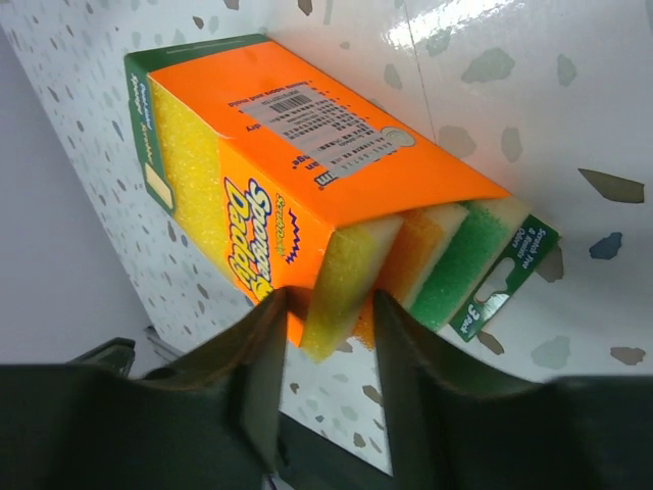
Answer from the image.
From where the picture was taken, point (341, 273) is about 0.119 meters away.
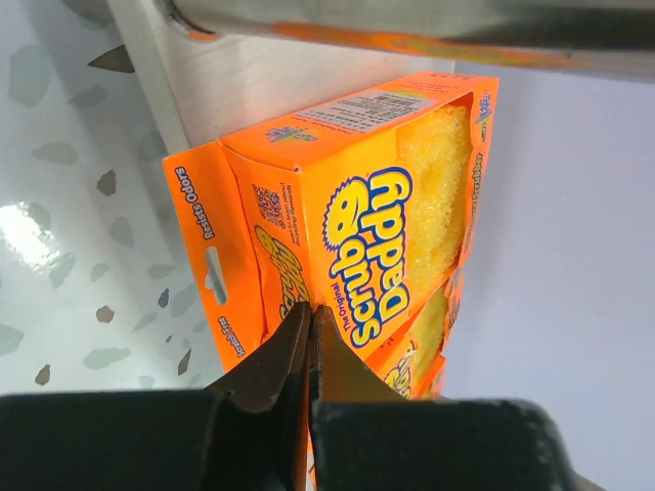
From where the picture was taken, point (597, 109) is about 0.345 meters away.
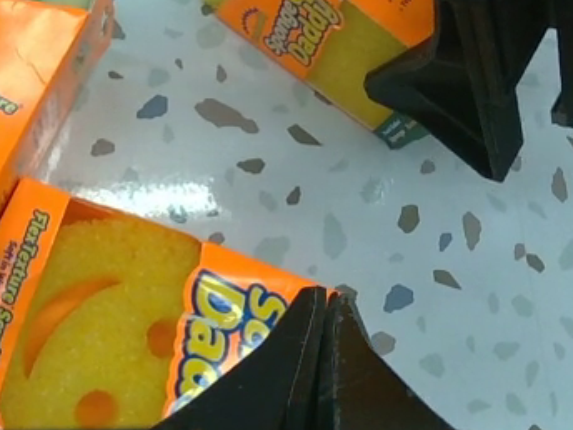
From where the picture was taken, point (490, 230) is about 0.350 meters away.
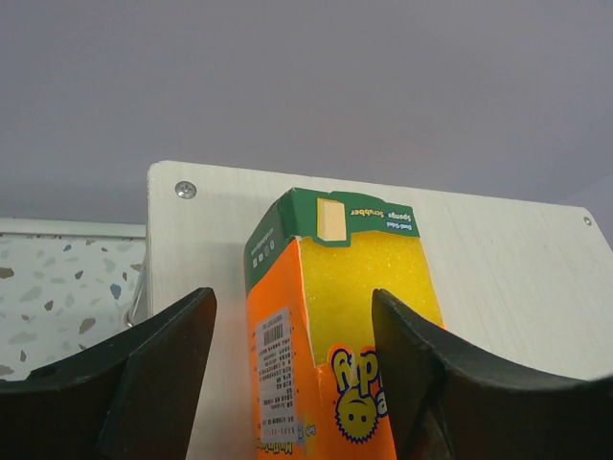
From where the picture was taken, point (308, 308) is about 0.138 meters away.
